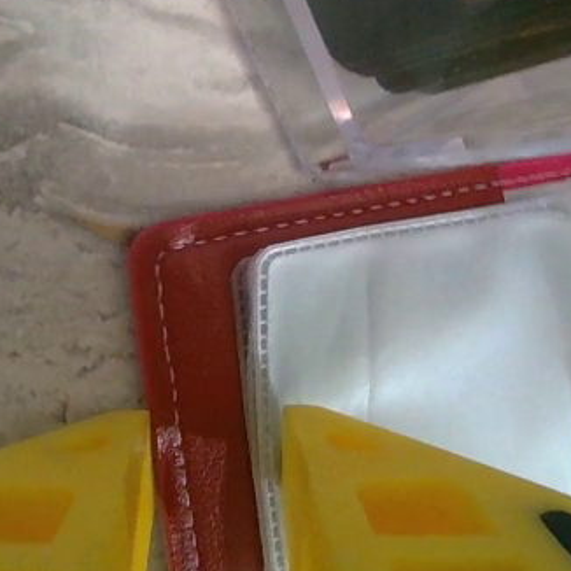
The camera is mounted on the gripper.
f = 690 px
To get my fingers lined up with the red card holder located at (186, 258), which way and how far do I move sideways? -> 4 millimetres left.
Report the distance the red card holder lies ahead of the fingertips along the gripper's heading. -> 9 millimetres.
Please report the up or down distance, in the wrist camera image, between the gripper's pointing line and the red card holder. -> 24 millimetres up.
